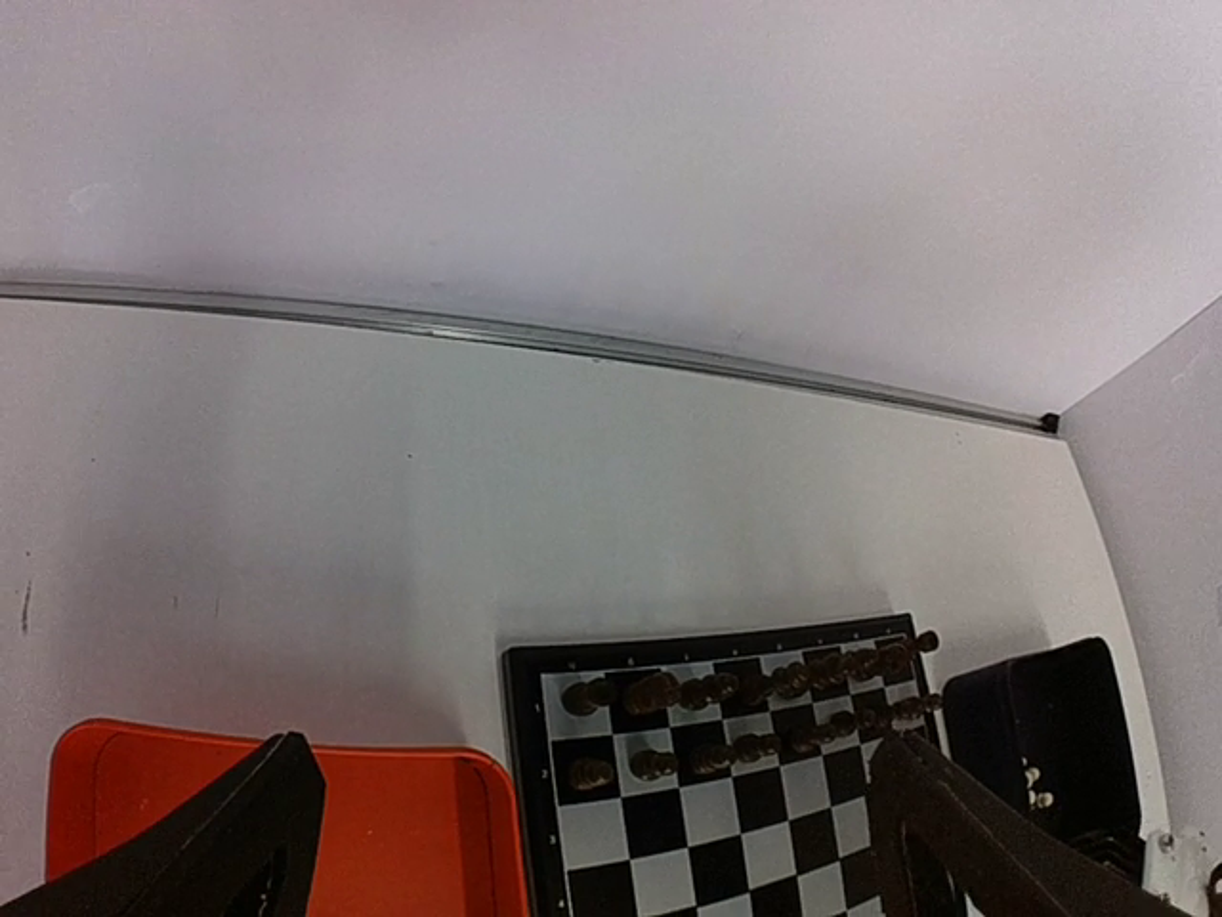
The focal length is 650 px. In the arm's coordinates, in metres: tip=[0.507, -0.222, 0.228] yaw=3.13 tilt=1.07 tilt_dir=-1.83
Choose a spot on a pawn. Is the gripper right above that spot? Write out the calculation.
Pawn: pixel (587, 772)
Going straight down, the gripper lands at: (404, 800)
Offset right in the picture ≈ 0.076 m
Offset up in the picture ≈ 0.018 m
Picture right, in the arm's axes = (cos(yaw), sin(yaw)) = (cos(3.13), sin(3.13)) = (-1.000, 0.012)
Picture up, in the arm's axes = (-sin(yaw), cos(yaw)) = (-0.012, -1.000)
Move = offset right × picture right + offset up × picture up = 0.076 × (-1.000, 0.012) + 0.018 × (-0.012, -1.000) = (-0.076, -0.017) m
New position = tip + move = (0.507, -0.222) + (-0.076, -0.017) = (0.431, -0.239) m
Length of the move = √((-0.076)² + (-0.017)²) = 0.078 m
Lined up (within 0.02 m)? 0.078 ≥ 0.02, so no
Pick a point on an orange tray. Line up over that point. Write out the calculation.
Orange tray: pixel (422, 839)
Going straight down, the gripper lands at: (404, 800)
Offset right in the picture ≈ 0.010 m
Offset up in the picture ≈ -0.017 m
Picture right, in the arm's axes = (cos(yaw), sin(yaw)) = (cos(3.13), sin(3.13)) = (-1.000, 0.012)
Picture up, in the arm's axes = (-sin(yaw), cos(yaw)) = (-0.012, -1.000)
Move = offset right × picture right + offset up × picture up = 0.010 × (-1.000, 0.012) + (-0.017) × (-0.012, -1.000) = (-0.010, 0.017) m
New position = tip + move = (0.507, -0.222) + (-0.010, 0.017) = (0.497, -0.205) m
Length of the move = √((-0.010)² + 0.017²) = 0.01972 m
Already lined up (within 0.02 m)? 0.01972 < 0.02, so yes
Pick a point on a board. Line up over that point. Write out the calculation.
Board: pixel (760, 839)
Going straight down, the gripper lands at: (404, 800)
Offset right in the picture ≈ 0.180 m
Offset up in the picture ≈ -0.019 m
Picture right, in the arm's axes = (cos(yaw), sin(yaw)) = (cos(3.13), sin(3.13)) = (-1.000, 0.012)
Picture up, in the arm's axes = (-sin(yaw), cos(yaw)) = (-0.012, -1.000)
Move = offset right × picture right + offset up × picture up = 0.180 × (-1.000, 0.012) + (-0.019) × (-0.012, -1.000) = (-0.180, 0.021) m
New position = tip + move = (0.507, -0.222) + (-0.180, 0.021) = (0.327, -0.201) m
Length of the move = √((-0.180)² + 0.021²) = 0.181 m
Already lined up (within 0.02 m)? 0.181 ≥ 0.02, so no
